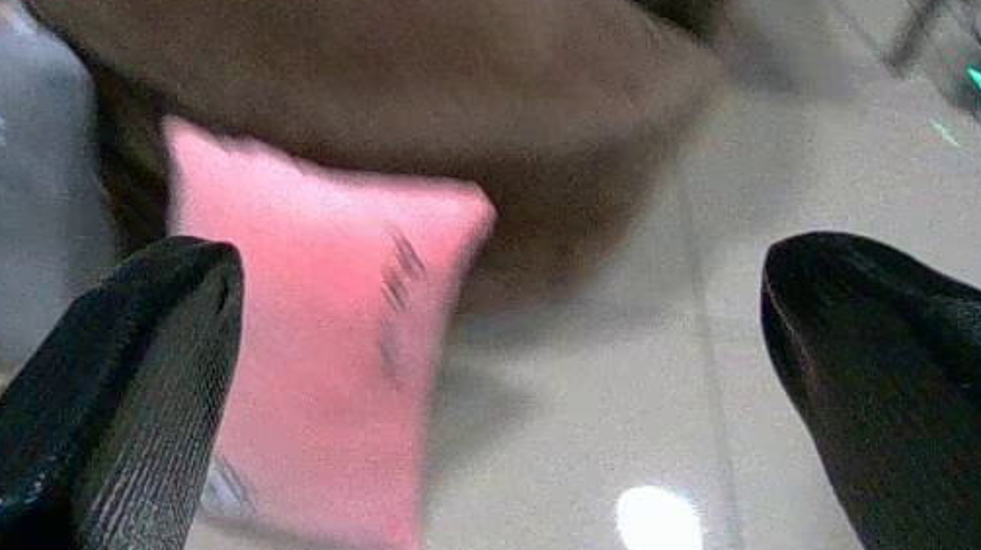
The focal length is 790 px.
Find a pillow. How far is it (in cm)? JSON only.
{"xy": [353, 258], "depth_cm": 64.5}
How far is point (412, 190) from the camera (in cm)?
68.1
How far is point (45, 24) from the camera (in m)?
0.772
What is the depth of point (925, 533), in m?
0.074
